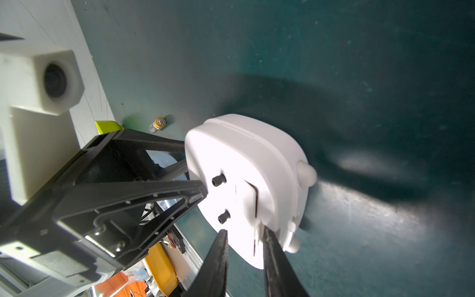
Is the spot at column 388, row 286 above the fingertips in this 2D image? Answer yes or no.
no
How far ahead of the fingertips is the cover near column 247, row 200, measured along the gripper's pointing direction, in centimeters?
1.4 cm
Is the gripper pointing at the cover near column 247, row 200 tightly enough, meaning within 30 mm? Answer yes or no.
yes
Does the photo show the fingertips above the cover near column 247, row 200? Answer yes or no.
no
